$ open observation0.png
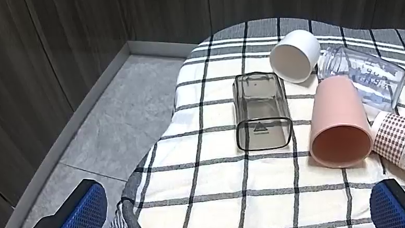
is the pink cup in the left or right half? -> right
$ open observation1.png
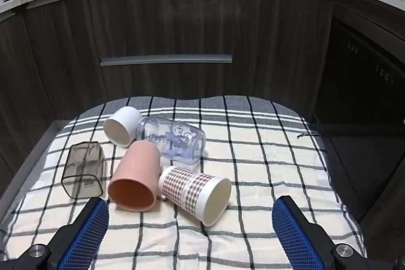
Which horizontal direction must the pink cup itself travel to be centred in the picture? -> right
